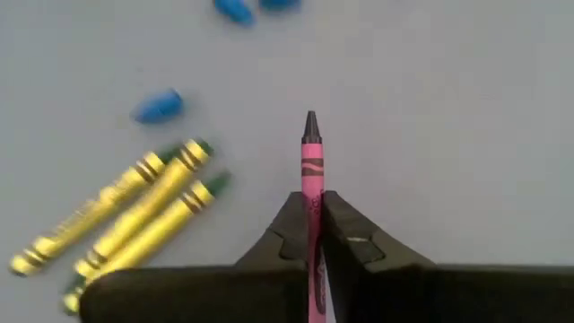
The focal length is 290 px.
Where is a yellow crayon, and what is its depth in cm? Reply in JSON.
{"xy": [198, 196], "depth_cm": 14.1}
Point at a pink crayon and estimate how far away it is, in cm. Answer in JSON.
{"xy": [311, 142], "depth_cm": 10.5}
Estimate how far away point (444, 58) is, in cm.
16.5
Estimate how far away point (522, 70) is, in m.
0.165
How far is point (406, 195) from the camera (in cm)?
15.0
